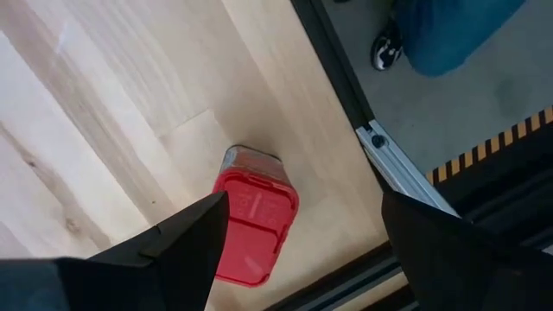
(1) How far forward until the jaws are level with the red boxy spice block at pixel 252,178 in cm? Reply in plain English.
Solution: Along the gripper's pointing direction, the red boxy spice block at pixel 252,178 lies ahead of the fingertips by 4.0 centimeters.
(2) In the left-right direction, how far is the red boxy spice block at pixel 252,178 from the fingers in cm? Reply in plain English.
Solution: In the left-right direction, the red boxy spice block at pixel 252,178 is displaced from the claw by 2.4 centimeters to the left.
